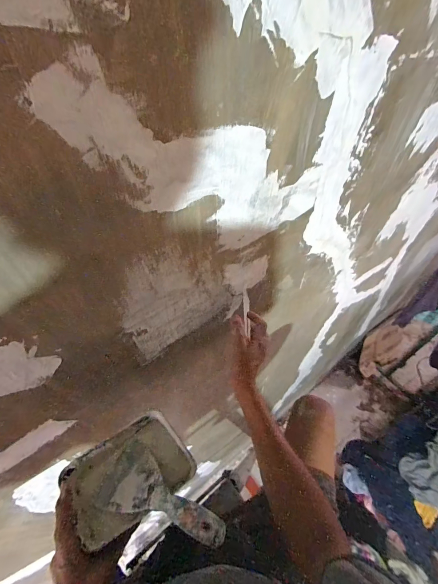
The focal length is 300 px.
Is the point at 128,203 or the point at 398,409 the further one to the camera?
the point at 398,409

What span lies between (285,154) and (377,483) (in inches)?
66.11

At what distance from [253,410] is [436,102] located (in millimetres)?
624

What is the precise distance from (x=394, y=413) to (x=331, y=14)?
8.931 ft

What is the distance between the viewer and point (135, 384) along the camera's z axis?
59.5 cm

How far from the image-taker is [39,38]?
185 mm

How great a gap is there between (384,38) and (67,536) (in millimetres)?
726

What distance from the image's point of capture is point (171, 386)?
67.6 cm

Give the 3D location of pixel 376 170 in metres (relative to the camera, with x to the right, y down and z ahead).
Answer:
(0.302, -0.232, 0.575)

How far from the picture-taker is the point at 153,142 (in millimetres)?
274

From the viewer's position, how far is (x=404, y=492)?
1.363 metres

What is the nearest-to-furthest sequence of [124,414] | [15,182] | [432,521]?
1. [15,182]
2. [124,414]
3. [432,521]

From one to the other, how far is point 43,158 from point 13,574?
4.031 feet

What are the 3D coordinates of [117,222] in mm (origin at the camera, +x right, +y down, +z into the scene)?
(-104, -72, 307)

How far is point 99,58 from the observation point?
0.688ft

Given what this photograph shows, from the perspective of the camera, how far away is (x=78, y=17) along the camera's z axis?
0.189 metres

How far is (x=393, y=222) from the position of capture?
33.53 inches

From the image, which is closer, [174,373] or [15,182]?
[15,182]

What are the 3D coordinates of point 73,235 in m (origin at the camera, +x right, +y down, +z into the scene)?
(-0.140, -0.055, 0.289)

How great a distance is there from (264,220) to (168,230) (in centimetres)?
16.9

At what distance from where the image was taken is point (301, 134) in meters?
0.382

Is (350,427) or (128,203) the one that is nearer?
(128,203)

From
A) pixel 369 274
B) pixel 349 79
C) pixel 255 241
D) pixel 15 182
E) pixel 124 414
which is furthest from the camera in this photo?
pixel 369 274
